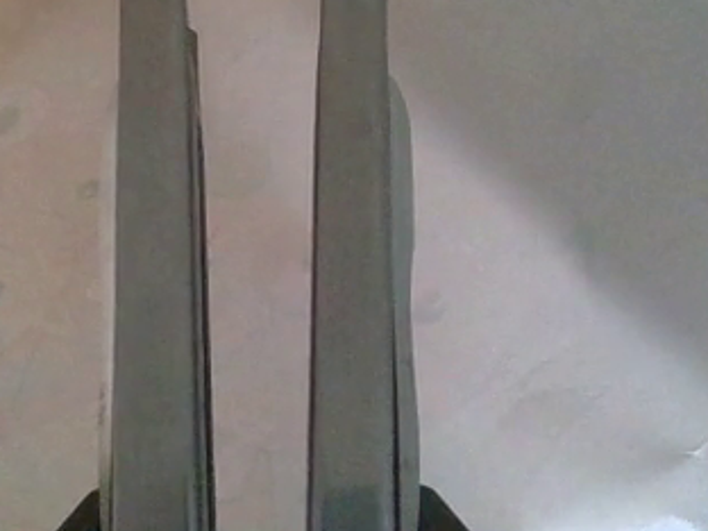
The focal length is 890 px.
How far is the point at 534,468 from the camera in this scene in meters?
0.18

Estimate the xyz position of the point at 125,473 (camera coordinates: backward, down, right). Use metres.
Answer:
(-0.074, 0.018, -0.019)

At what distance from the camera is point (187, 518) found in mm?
74

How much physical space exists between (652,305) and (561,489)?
0.130ft

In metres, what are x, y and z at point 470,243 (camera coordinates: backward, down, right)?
(-0.177, -0.004, 0.022)

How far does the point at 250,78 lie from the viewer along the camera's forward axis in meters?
0.19

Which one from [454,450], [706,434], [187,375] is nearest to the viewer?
[187,375]

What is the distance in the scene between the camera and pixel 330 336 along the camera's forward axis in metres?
0.08

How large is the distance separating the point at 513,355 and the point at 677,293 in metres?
0.03

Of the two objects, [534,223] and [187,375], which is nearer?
[187,375]

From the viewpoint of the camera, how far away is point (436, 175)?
178 mm

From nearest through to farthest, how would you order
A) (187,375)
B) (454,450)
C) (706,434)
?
(187,375)
(706,434)
(454,450)

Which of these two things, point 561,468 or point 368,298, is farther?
point 561,468

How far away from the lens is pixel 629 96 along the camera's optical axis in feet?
0.53

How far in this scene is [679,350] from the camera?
0.16 m

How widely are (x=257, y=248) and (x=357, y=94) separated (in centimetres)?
11.5

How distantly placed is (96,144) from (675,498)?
0.14 metres

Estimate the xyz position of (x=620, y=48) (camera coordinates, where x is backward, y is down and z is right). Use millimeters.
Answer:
(-160, -38, 46)

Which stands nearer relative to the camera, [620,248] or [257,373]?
[620,248]

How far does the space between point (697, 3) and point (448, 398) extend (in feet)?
0.28

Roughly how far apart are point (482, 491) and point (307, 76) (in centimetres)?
9.2

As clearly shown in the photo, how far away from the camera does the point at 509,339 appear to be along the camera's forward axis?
177 mm

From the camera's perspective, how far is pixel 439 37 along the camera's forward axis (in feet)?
0.57
